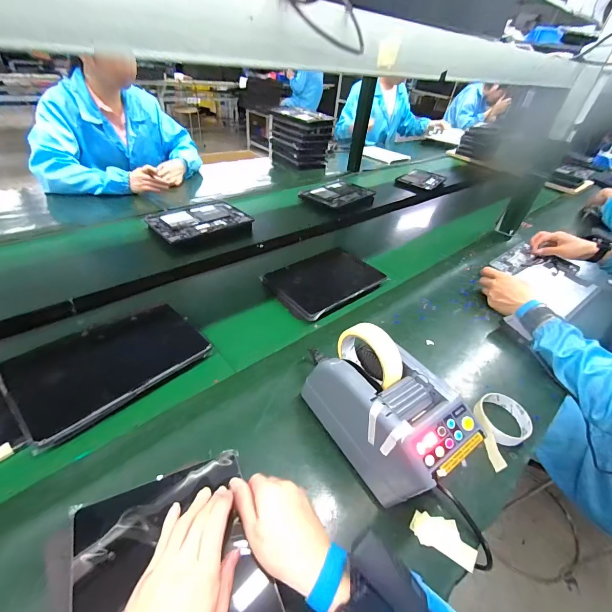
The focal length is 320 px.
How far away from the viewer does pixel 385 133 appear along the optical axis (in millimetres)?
2139

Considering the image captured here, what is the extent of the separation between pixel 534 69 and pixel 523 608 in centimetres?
142.3

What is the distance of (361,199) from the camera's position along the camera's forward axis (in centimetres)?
114.4

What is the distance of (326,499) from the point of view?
40.8 centimetres

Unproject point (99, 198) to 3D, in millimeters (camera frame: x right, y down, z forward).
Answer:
(-672, -346, 1041)

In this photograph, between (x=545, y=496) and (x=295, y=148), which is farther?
(x=295, y=148)

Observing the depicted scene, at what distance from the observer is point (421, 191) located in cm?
141.3

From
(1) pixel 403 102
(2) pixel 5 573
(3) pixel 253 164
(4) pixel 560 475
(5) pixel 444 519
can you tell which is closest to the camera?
(2) pixel 5 573

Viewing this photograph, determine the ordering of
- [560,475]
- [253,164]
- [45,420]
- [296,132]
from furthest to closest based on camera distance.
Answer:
[253,164]
[296,132]
[560,475]
[45,420]

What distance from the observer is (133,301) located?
2.237 feet

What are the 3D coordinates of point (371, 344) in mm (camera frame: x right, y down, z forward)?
(83, 51, 399)

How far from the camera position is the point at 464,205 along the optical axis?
2.248 metres

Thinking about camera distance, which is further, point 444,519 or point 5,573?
point 444,519

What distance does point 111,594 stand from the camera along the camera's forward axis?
0.888 ft

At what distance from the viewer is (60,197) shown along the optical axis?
3.210 ft

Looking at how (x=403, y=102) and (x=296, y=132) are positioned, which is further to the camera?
(x=403, y=102)

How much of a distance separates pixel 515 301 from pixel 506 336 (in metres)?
0.092

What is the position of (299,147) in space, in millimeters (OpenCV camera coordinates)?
(-26, -691, 1412)

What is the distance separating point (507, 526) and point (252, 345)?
1116 mm

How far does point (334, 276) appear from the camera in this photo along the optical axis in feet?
2.364

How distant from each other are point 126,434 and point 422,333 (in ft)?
1.845

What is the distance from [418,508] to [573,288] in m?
0.776

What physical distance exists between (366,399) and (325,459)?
0.139 meters
